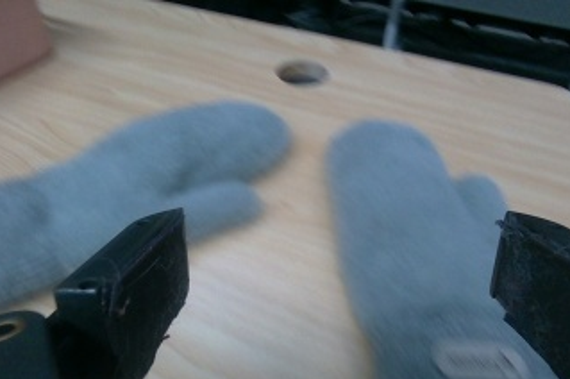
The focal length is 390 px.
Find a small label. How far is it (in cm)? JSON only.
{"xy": [479, 363], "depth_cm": 15.6}
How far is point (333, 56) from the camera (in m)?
0.401
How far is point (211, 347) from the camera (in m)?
0.193
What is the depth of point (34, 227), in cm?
21.3
